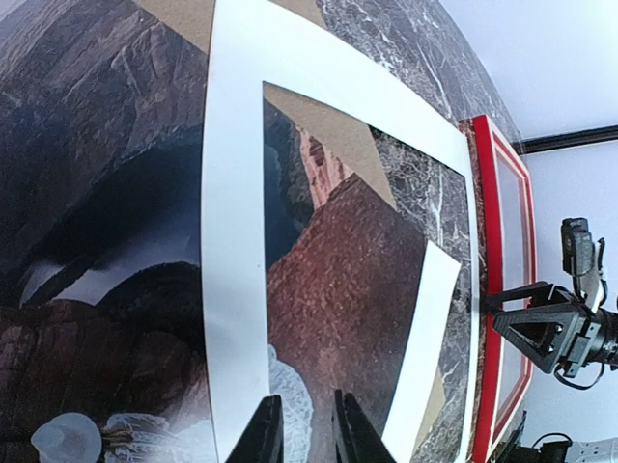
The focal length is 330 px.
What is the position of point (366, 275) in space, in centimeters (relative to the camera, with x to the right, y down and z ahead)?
(3.4, 2.2, 16.7)

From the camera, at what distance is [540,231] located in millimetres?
727

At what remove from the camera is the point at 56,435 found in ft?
0.218

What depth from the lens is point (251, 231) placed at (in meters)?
0.123

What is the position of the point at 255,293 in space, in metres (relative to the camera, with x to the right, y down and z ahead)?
(-0.017, 0.023, 0.122)

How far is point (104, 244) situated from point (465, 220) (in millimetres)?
301

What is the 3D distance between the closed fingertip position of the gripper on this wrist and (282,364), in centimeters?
3.6

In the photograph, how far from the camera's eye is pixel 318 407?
13.7 cm

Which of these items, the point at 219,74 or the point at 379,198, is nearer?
the point at 219,74

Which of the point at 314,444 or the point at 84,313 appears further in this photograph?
the point at 314,444

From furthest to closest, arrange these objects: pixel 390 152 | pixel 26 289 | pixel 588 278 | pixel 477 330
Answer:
1. pixel 477 330
2. pixel 588 278
3. pixel 390 152
4. pixel 26 289

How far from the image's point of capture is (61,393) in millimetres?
71

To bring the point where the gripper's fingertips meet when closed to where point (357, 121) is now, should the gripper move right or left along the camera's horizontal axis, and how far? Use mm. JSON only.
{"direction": "right", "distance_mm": 29}

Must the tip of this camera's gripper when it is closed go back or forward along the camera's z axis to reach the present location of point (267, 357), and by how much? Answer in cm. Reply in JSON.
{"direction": "forward", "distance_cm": 3.0}

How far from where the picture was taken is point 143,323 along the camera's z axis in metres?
0.092

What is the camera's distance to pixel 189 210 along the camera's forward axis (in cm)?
10.7

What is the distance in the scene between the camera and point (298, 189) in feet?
0.461

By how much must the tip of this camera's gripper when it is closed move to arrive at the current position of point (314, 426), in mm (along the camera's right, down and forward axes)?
(4, 35, 42)

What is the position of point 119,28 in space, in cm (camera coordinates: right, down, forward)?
(-6.4, -7.2, 8.9)

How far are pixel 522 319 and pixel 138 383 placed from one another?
29.9 cm

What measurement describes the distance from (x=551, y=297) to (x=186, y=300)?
0.354 meters

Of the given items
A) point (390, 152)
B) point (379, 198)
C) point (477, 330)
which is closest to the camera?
point (379, 198)

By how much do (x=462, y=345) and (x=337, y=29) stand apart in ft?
0.921

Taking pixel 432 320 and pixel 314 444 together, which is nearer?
pixel 314 444

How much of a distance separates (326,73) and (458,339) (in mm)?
244

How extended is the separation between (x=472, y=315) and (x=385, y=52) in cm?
25.7

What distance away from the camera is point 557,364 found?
0.234m
